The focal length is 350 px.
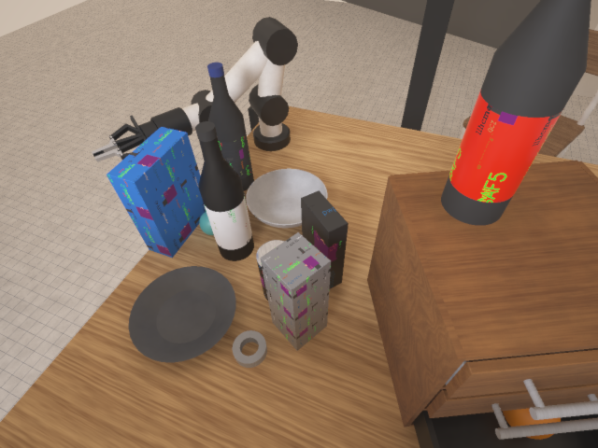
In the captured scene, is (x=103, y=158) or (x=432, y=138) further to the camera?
(x=432, y=138)

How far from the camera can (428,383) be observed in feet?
1.35

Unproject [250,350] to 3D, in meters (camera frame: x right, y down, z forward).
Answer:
(-0.084, 0.220, 0.616)

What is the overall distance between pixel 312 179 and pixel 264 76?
280 mm

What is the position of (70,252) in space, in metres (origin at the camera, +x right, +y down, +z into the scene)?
(-1.228, 0.153, 1.901)

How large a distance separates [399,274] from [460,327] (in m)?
0.14

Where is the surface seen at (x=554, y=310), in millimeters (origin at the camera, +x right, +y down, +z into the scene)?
(260, 88, 359)

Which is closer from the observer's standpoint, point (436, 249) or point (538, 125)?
point (538, 125)

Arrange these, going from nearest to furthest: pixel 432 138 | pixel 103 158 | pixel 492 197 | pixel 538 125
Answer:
pixel 538 125 < pixel 492 197 < pixel 103 158 < pixel 432 138

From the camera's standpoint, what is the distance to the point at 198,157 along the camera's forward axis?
242.2 cm

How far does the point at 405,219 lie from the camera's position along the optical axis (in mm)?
447

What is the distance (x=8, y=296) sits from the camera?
5.677 ft

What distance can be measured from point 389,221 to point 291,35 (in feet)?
1.73

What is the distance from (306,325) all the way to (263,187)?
1.291 ft

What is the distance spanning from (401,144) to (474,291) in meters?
0.70

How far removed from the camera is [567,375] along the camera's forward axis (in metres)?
0.36

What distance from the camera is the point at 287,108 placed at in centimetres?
92.2

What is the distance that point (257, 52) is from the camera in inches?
32.50

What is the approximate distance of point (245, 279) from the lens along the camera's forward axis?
71.4cm

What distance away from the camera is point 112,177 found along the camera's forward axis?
2.005 ft

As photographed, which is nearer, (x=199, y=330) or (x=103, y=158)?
(x=199, y=330)

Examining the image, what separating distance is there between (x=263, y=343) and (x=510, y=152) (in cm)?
46.1

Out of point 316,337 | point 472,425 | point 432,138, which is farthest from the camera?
point 432,138
